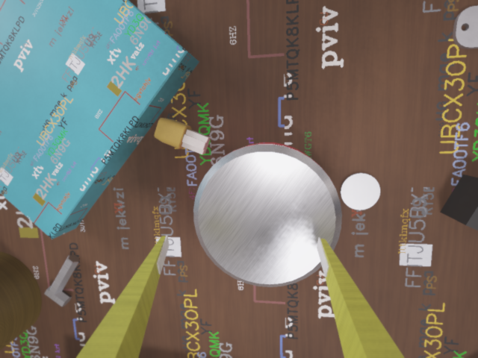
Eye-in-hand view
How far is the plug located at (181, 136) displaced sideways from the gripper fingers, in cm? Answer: 4.0 cm left.
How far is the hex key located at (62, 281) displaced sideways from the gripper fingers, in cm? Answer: 13.9 cm left.
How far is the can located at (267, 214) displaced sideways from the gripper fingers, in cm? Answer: 1.3 cm right.
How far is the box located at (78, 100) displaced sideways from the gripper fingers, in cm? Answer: 10.3 cm left.
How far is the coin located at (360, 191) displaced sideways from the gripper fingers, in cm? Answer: 7.4 cm right.
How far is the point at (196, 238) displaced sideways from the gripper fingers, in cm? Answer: 3.4 cm left.
